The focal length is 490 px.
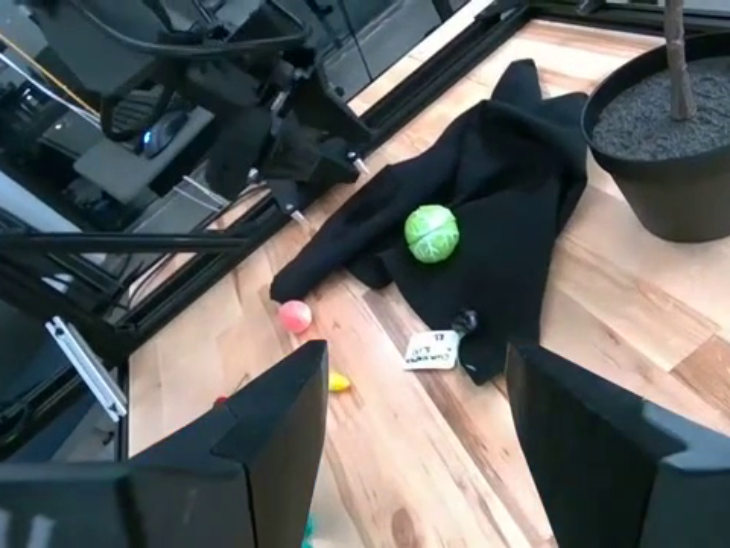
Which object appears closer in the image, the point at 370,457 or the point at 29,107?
the point at 370,457

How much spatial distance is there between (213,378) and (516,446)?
356 mm

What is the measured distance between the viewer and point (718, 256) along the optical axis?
0.328 metres

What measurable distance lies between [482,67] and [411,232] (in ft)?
1.091

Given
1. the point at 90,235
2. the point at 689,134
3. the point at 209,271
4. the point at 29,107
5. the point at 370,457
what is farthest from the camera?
the point at 29,107

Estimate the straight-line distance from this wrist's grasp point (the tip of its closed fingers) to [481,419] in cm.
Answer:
26.6

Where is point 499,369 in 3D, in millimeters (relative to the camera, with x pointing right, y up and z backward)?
(98, -69, -356)

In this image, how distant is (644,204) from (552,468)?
307mm

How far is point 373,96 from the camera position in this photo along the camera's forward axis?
777 millimetres

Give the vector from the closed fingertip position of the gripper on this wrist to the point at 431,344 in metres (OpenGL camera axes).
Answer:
(0.042, -0.040, -0.304)

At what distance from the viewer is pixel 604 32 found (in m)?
0.557

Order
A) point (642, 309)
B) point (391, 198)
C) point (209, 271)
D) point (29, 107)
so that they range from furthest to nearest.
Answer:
point (29, 107)
point (209, 271)
point (391, 198)
point (642, 309)

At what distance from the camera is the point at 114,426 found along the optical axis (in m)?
0.606

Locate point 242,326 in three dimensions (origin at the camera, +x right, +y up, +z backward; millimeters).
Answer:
(-144, -62, -587)

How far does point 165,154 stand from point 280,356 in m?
0.683

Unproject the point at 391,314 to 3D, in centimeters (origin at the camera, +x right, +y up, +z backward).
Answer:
(2.5, -3.8, -46.4)

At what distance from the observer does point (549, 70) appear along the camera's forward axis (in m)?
0.568

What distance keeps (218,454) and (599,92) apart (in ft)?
1.243

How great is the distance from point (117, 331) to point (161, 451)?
69.6 cm

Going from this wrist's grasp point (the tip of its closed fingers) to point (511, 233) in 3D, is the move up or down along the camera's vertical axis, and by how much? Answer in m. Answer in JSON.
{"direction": "up", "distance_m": 0.054}

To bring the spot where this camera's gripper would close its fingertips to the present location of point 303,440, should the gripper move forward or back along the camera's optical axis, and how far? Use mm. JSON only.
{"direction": "back", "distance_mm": 27}

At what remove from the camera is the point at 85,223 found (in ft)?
11.404

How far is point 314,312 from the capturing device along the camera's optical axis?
0.529 m

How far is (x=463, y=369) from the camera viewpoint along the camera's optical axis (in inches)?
15.16

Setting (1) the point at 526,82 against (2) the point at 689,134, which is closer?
(2) the point at 689,134

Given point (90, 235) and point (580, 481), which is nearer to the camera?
point (580, 481)

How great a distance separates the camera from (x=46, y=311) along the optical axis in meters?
0.624
